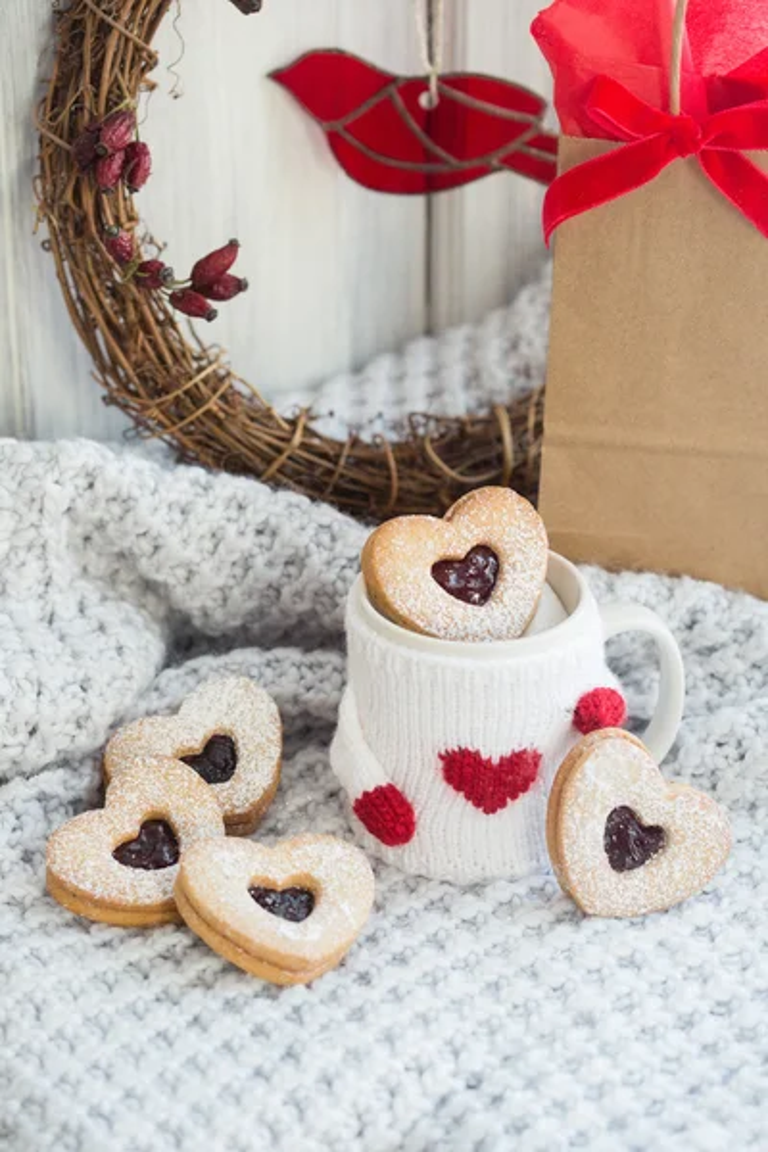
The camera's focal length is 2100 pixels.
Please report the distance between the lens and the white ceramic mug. 0.696 m.
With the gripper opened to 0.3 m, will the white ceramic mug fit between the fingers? Yes.
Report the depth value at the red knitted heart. 0.701 m.
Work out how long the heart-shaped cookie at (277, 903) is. 0.062 m.
